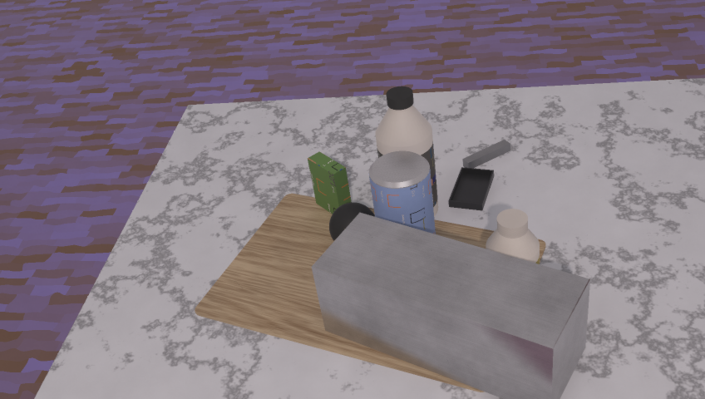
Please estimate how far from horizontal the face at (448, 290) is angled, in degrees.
0
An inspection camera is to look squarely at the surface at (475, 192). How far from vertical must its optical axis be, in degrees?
0
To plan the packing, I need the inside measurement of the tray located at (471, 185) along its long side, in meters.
0.068
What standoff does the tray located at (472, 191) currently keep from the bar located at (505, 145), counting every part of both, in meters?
0.007
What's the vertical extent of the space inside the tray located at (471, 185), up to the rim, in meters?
0.008
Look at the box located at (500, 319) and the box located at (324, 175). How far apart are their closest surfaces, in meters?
0.110
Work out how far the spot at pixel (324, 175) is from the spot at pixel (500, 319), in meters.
0.340
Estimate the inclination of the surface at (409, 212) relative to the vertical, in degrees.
0
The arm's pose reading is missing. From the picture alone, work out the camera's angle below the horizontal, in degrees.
37
